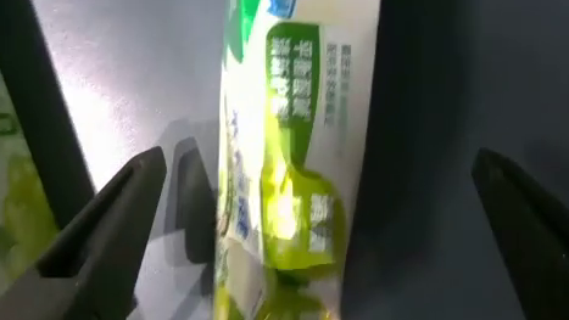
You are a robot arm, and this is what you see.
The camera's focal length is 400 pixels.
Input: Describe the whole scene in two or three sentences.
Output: A long, narrow package in white and green, with printed characters on it, lies upright in the middle of the view on a grey surface. Dark gripper fingers reach in from the left and right sides. Part of another greenish item shows at the left edge, beyond a dark slanted strip.
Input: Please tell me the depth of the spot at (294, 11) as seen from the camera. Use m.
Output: About 0.104 meters.
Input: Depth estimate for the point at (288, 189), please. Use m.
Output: Estimated at 0.109 meters.
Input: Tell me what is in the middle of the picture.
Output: It is a long, narrow white and green package with printed characters on it.
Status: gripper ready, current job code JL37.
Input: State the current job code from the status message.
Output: The current job code is JL37.
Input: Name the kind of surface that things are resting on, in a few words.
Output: A smooth, dark grey surface.
